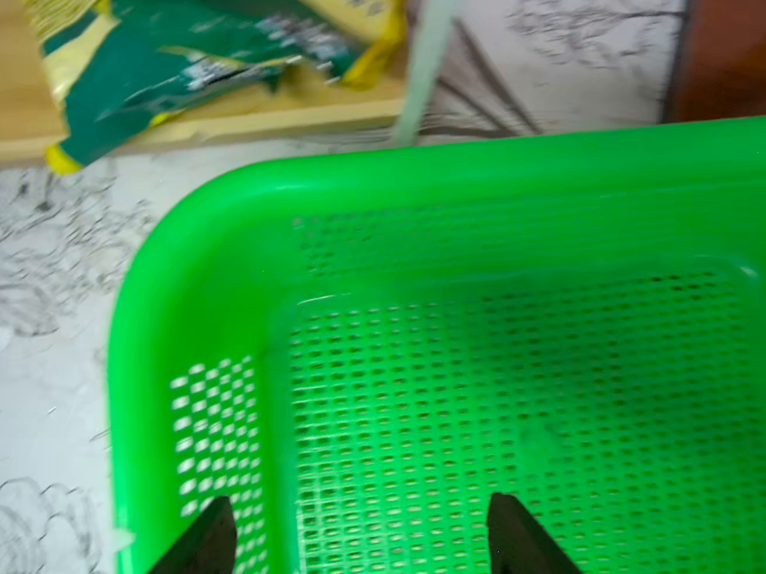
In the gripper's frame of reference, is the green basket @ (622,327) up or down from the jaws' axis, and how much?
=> Move the gripper 3.5 centimetres down.
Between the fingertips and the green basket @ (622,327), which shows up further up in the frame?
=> The green basket @ (622,327) is further up in the frame.
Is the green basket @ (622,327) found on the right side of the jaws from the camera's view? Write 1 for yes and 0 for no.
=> 1
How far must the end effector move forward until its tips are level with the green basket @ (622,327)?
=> 14.5 centimetres along the approach axis.
